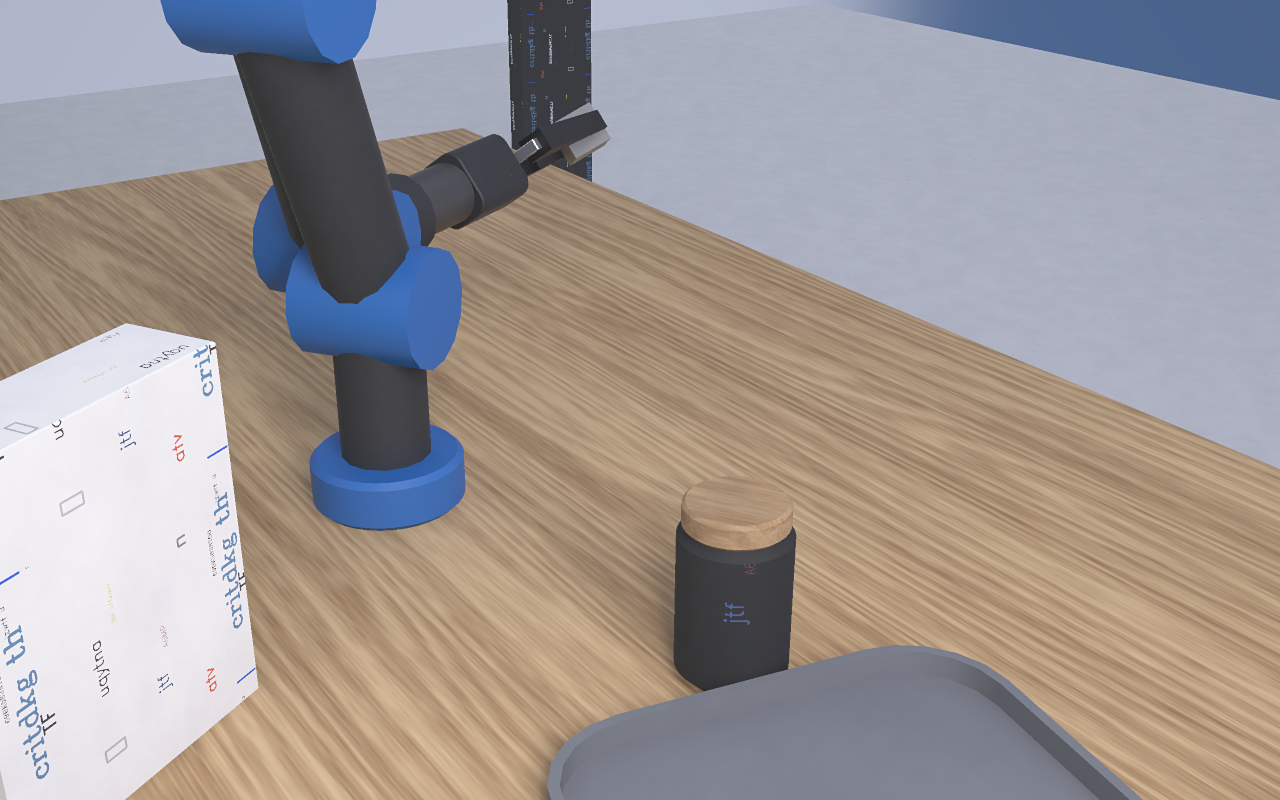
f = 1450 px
Find which of the jar near (x=733, y=581) and point (x=394, y=357) lies farther from the camera.

point (x=394, y=357)

Give the depth of point (x=991, y=381) relative to the camera.

46.1 inches

Which is farther out, point (x=151, y=424) or point (x=185, y=129)?

point (x=185, y=129)

What distance is point (x=338, y=654) from the camera at?

32.2 inches

From the viewpoint of this shot, is point (x=1083, y=104) under 100 inches away?

nope

How far is point (x=991, y=381) located from the jar near (x=733, y=581)?

19.6 inches

From the viewpoint of this shot, is point (x=769, y=742) under 50 inches away?

yep

